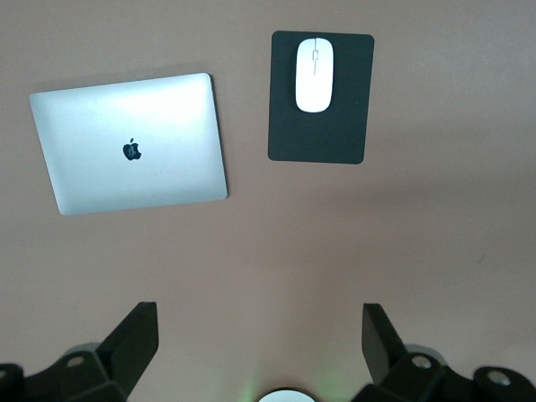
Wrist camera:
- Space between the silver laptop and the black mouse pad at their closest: 0.079 m
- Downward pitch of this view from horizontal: 75°
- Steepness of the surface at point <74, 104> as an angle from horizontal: 2°
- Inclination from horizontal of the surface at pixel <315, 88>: 9°
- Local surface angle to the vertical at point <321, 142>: 90°
